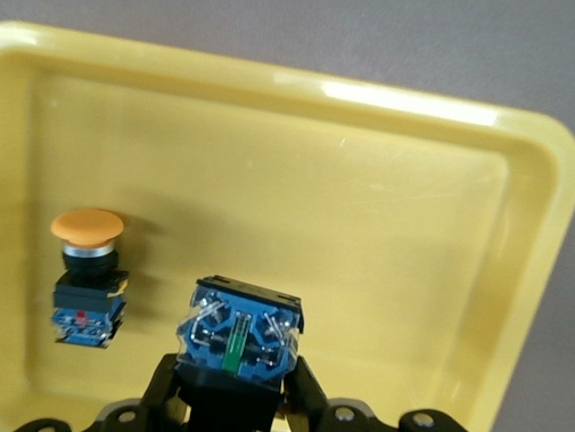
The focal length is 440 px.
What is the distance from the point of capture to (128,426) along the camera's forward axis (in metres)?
0.109

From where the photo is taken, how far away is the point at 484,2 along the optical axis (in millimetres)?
238

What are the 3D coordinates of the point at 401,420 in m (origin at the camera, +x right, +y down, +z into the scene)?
(0.028, 0.050, 0.110)

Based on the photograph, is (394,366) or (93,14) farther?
(394,366)

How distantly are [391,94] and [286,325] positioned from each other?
13.9cm

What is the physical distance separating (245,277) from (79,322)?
103 mm

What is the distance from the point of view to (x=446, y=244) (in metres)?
0.274

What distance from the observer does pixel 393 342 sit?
0.961ft

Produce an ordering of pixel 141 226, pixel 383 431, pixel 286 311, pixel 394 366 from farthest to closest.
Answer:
1. pixel 394 366
2. pixel 141 226
3. pixel 286 311
4. pixel 383 431

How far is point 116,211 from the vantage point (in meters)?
0.267

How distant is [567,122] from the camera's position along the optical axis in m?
0.255

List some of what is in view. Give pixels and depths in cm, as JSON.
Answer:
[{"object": "push-button switch", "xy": [238, 328], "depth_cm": 13.2}]

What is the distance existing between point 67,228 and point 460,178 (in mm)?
228

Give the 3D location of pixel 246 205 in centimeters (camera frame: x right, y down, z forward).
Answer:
(-2.5, -0.6, 26.6)

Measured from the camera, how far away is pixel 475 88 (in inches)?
9.83

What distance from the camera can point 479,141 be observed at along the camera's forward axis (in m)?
0.245

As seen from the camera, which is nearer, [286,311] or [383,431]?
[383,431]

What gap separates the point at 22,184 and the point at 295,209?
0.546 feet
